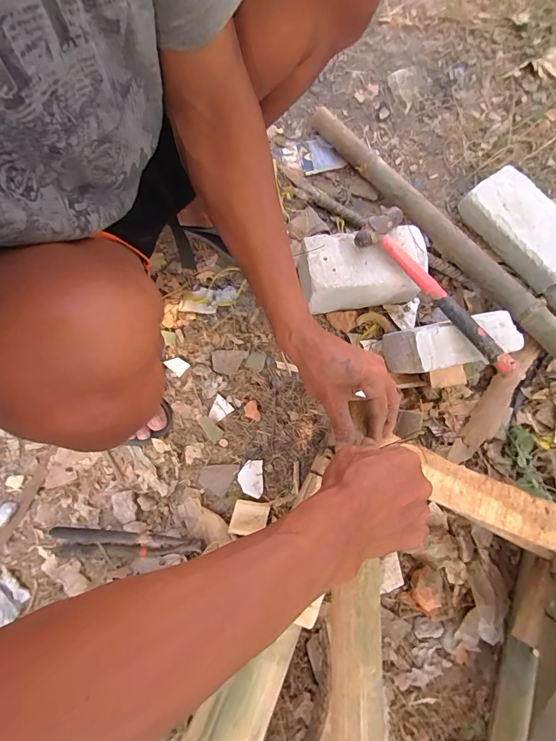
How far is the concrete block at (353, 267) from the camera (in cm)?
63.9
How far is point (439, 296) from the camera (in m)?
0.561
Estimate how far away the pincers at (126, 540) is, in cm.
57.0
